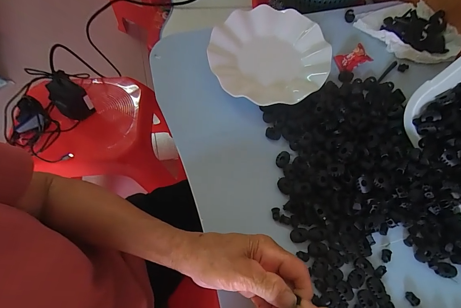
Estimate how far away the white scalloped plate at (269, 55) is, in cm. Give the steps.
Opposite edges: (207, 55), (332, 55)
True span ≈ 19.0 cm
Apparent span = 332 − 207 = 125 px
Focal length ≈ 260 px
Depth = focal length × true span ÷ apparent span = 260 × 19.0 ÷ 125 = 39.5 cm
